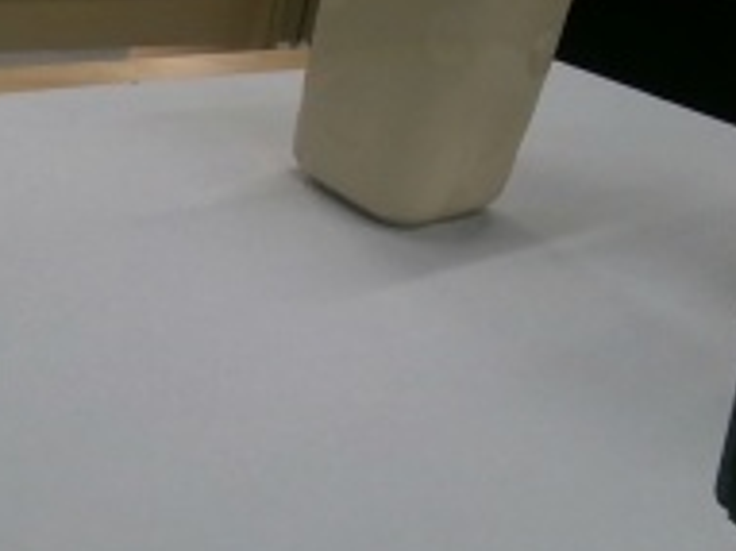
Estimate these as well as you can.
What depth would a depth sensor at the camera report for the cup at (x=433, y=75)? Approx. 33.2 cm
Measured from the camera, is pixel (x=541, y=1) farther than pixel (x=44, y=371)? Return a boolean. True
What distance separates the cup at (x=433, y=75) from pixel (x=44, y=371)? Approx. 18.7 cm
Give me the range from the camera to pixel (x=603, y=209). Approx. 44.4 cm
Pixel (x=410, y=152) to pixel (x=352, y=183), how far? Approx. 3.1 cm
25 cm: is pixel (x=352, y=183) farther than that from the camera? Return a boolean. True
